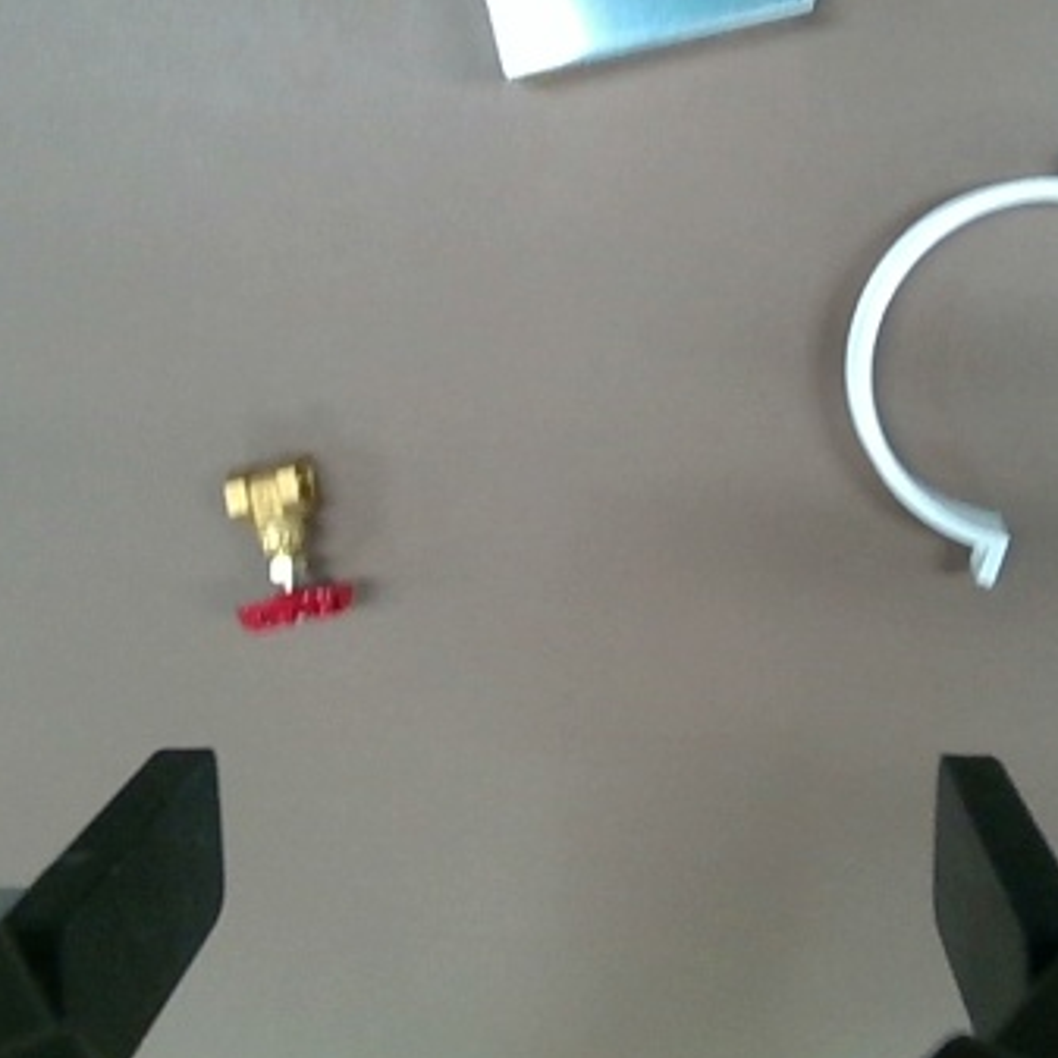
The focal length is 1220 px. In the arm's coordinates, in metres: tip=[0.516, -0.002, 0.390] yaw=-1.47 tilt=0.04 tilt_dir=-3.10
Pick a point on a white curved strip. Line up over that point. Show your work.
White curved strip: at (974, 529)
Going straight down, the gripper lands at: (634, 385)
Offset right in the picture ≈ 0.151 m
Offset up in the picture ≈ -0.064 m
Picture right, in the arm's axes = (cos(yaw), sin(yaw)) = (cos(-1.47), sin(-1.47)) = (0.101, -0.995)
Picture up, in the arm's axes = (-sin(yaw), cos(yaw)) = (0.995, 0.101)
Move = offset right · picture right + offset up · picture up = 0.151 · (0.101, -0.995) + (-0.064) · (0.995, 0.101) = (-0.048, -0.157) m
Goal = tip + move = (0.516, -0.002) + (-0.048, -0.157) = (0.468, -0.159) m
Length of the move = √((-0.048)² + (-0.157)²) = 0.164 m
Lined up already (within 0.02 m)? 0.164 ≥ 0.02, so no
